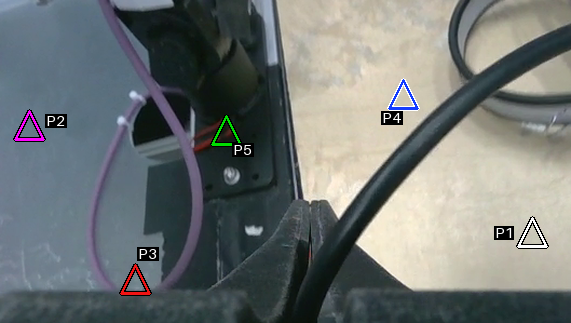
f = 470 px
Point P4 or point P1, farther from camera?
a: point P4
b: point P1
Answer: a: point P4
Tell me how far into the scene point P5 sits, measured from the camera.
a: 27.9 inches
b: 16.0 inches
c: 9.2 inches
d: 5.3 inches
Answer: b: 16.0 inches
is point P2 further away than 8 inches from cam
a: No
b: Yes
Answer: b: Yes
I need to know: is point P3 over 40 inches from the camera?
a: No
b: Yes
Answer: a: No
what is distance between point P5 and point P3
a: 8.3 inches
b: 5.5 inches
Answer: b: 5.5 inches
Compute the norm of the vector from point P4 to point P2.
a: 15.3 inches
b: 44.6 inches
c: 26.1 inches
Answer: a: 15.3 inches
